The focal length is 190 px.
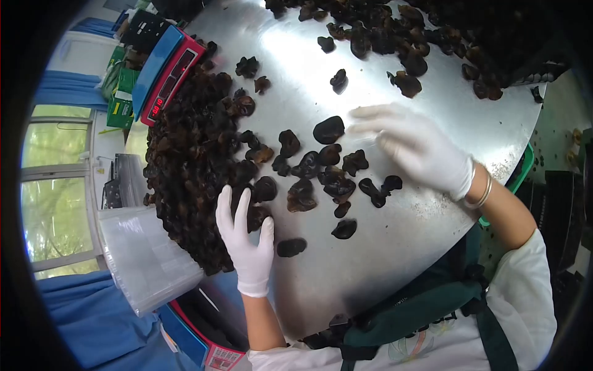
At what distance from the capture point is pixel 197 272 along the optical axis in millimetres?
393

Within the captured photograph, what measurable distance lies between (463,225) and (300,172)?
0.934ft

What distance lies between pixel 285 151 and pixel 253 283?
0.731 feet

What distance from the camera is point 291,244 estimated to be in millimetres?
311

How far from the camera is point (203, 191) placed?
0.330 m

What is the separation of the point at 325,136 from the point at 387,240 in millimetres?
191

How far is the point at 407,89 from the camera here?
24.5 cm

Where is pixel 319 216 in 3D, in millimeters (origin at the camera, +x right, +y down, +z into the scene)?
(15, 45, 307)

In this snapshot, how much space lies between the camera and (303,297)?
328 mm

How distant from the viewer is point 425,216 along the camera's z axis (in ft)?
0.821

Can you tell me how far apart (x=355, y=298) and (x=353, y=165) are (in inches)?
9.28

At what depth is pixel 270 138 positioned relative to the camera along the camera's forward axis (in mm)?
338

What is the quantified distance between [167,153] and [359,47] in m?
0.441

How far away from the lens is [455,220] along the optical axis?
23.5 centimetres

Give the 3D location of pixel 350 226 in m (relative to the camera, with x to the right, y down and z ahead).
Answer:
(0.062, 0.058, 0.283)

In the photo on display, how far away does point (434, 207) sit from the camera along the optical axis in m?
0.246

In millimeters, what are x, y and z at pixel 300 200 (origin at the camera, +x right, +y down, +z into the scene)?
(-15, 18, 301)

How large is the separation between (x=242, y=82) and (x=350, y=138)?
0.273 meters
